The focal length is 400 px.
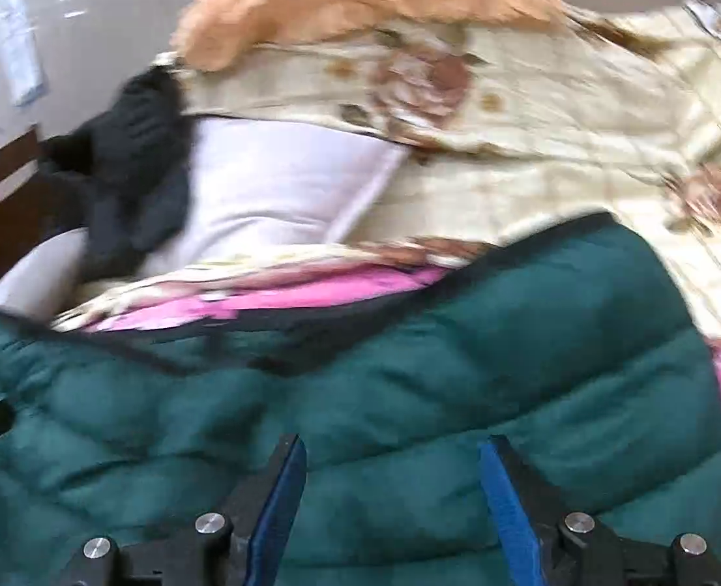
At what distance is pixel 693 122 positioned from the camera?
0.525m

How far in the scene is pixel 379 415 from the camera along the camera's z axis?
145mm

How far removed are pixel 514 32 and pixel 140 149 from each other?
26.62 inches

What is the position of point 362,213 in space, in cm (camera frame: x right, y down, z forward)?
(0.2, -11.8, 59.0)

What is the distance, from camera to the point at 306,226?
1.773 feet

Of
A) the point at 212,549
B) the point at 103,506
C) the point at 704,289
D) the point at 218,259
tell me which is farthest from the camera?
the point at 218,259

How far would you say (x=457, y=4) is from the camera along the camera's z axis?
54.7 centimetres

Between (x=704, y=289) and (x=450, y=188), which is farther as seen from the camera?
(x=450, y=188)

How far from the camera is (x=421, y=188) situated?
0.660 m

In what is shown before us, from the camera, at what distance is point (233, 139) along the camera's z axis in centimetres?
64.2

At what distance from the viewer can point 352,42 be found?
606 millimetres

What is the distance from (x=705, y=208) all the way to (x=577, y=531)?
2.373ft

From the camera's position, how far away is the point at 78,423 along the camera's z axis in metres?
0.153

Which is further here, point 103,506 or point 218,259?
point 218,259

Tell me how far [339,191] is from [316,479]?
1.647 feet

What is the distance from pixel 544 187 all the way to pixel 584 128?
0.147 meters

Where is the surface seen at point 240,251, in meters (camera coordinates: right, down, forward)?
(-0.148, -0.054, 0.484)

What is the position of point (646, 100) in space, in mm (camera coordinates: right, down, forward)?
(518, -385, 551)

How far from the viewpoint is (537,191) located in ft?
1.977

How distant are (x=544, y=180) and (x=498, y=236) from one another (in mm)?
127

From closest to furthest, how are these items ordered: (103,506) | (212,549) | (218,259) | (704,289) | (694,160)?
(212,549)
(103,506)
(704,289)
(218,259)
(694,160)

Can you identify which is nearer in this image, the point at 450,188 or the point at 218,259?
the point at 218,259

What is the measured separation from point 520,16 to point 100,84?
1.190 m
